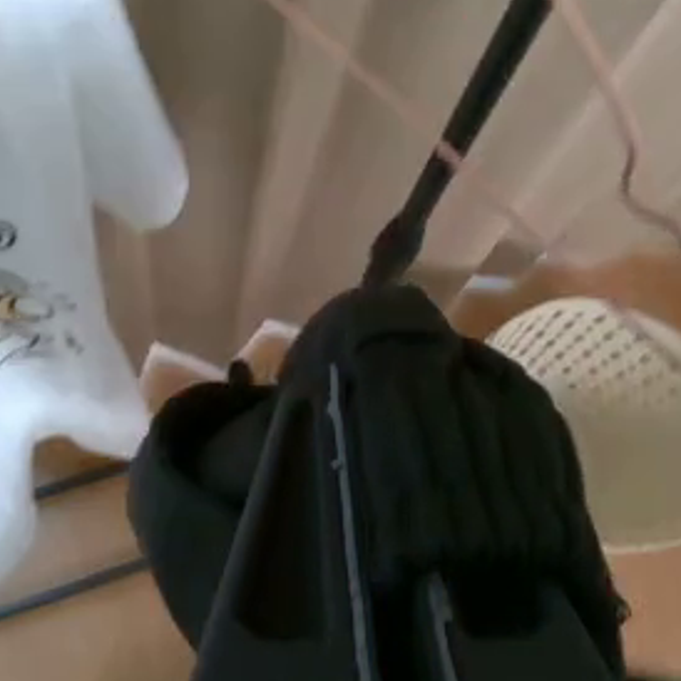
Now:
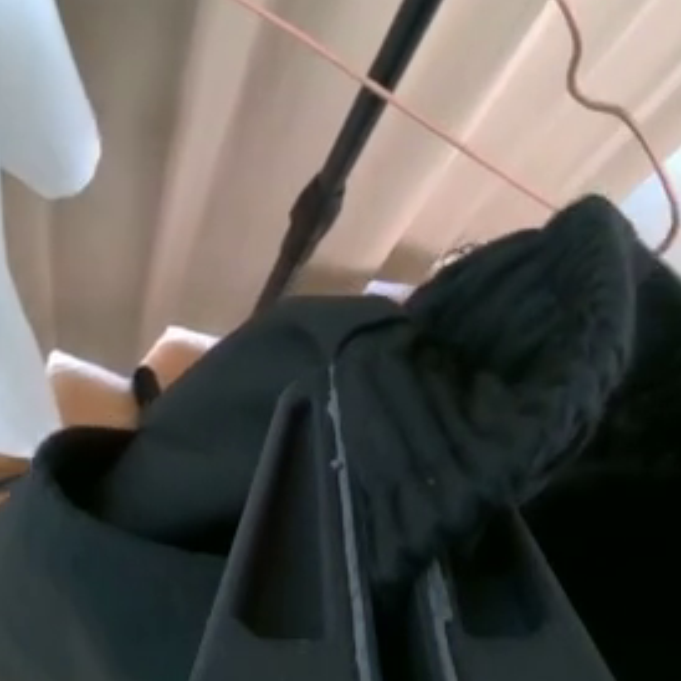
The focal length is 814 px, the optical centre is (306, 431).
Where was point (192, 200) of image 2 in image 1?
[285, 211]
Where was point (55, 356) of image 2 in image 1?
[155, 350]
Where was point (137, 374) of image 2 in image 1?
[233, 366]
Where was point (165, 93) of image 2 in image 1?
[255, 121]
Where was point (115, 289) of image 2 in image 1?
[211, 294]
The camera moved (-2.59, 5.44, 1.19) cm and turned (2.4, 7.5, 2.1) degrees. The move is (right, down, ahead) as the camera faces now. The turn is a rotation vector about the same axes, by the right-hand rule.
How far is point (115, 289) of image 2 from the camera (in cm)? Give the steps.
Same point in image 1: (211, 294)
Lens distortion: small
With the camera's turn undone = (211, 294) rotated by (-2.4, -7.5, -2.1) degrees = (97, 332)
Shift in y = 332 - 289 = 43 px
Pixels from centre = 332 - 431 = -99 px
Depth = (focal length * move down - pixels from centre * move ahead) / shift = (814 * 5.44 - (-99) * 1.19) / 43 = (4428.16 - (-117.81)) / 43 = 4545.97 / 43 = 105.7 cm
